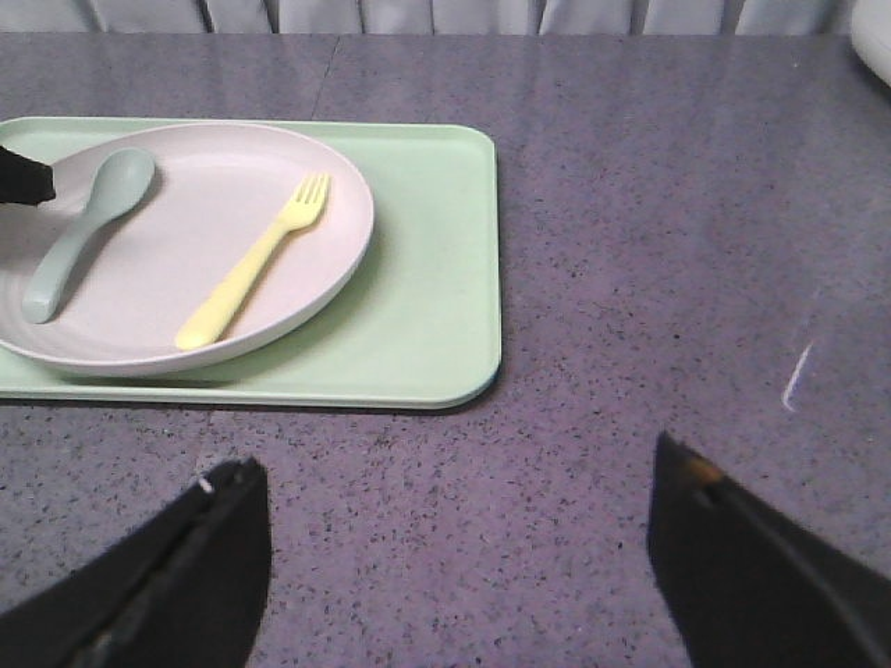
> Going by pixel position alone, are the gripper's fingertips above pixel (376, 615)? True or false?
True.
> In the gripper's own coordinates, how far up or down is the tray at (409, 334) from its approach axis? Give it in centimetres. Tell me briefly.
It's 6.6 cm down in the gripper's frame.
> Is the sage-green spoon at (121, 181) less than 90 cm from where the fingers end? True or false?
true
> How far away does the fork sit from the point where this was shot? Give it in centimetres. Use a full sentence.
Relative to the camera, the fork sits at a depth of 44.5 cm.
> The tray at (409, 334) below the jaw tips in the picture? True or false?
False.
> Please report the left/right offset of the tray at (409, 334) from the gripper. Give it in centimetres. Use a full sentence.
Laterally, the tray lies away from the gripper tips by 2.2 cm to the left.
